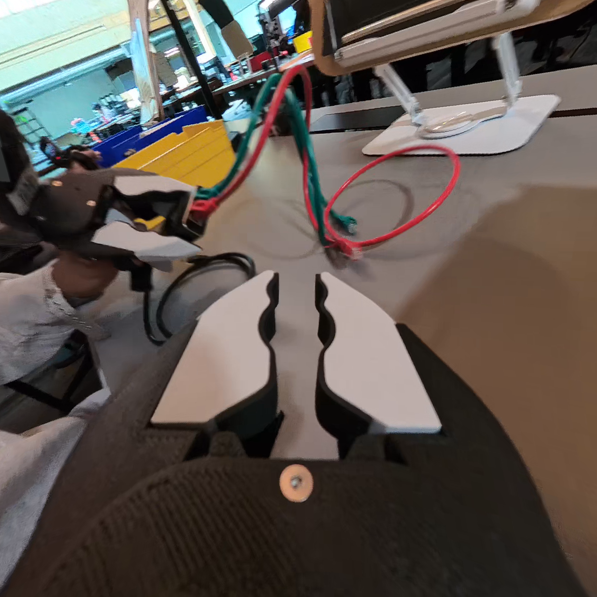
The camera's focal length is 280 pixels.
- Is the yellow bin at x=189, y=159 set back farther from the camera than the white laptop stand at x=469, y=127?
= Yes.
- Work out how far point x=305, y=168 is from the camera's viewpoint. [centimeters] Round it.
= 27
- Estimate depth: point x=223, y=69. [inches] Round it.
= 148
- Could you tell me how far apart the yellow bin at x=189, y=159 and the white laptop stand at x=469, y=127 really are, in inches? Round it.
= 19
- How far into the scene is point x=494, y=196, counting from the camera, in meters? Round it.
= 0.28
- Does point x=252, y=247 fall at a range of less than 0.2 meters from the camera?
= No.
